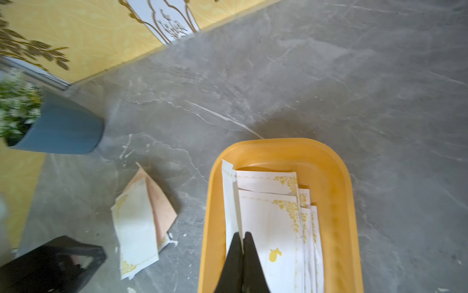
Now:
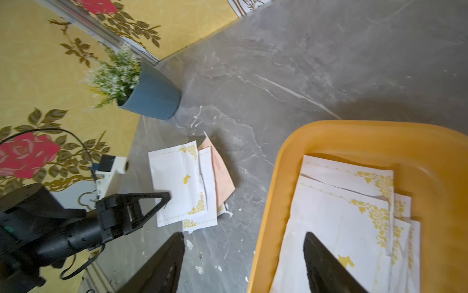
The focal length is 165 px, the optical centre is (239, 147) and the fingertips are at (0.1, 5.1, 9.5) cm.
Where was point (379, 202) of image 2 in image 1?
[290, 197]
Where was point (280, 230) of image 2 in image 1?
[223, 243]
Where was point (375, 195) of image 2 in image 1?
[287, 193]
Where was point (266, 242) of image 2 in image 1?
[209, 260]
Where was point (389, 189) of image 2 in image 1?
[295, 186]
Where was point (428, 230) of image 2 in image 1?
[321, 210]
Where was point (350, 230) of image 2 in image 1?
[275, 225]
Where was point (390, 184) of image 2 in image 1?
[295, 182]
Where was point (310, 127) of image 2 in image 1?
[233, 148]
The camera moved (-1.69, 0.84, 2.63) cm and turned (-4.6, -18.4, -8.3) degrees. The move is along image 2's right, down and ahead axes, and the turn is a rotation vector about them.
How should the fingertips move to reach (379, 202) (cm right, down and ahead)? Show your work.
Match in image 1: (290, 197)
Lens distortion: small
With the camera's turn undone = (290, 197) rotated by (4.6, 18.4, 8.3) degrees = (346, 202)
Shift in x = 346 - 379 = -33 px
Pixels from centre = 346 - 239 = 107 px
Depth = (focal length × move right - pixels from centre × move ahead) / shift = (165 × (-1.69) - 107 × 2.63) / (-33) = (-278.85 - 281.41) / (-33) = -560.26 / (-33) = 17.0 cm
Right of the camera ≈ 14.5 cm
Down from the camera ≈ 5.2 cm
From the fingertips = (right, down, depth) - fingertips = (14.5, 5.2, 17.0) - (0.1, 5.1, 9.5) = (14.4, 0.1, 7.5) cm
Between the fingers? no
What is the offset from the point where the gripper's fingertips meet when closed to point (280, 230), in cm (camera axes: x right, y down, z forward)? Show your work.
Match in image 1: (223, 243)
Lens distortion: small
With the camera's turn undone = (223, 243) rotated by (4.6, 18.4, 8.3) degrees = (264, 227)
Shift in x = 264 - 280 = -16 px
Pixels from centre = 264 - 239 = 25 px
Depth = (focal length × move right - pixels from centre × move ahead) / shift = (165 × (-1.69) - 25 × 2.63) / (-16) = (-278.85 - 65.75) / (-16) = -344.6 / (-16) = 21.5 cm
Right of the camera ≈ 5.5 cm
Down from the camera ≈ 10.1 cm
From the fingertips = (right, down, depth) - fingertips = (5.5, 10.1, 21.5) - (0.1, 5.1, 9.5) = (5.4, 5.0, 12.0) cm
Between the fingers? no
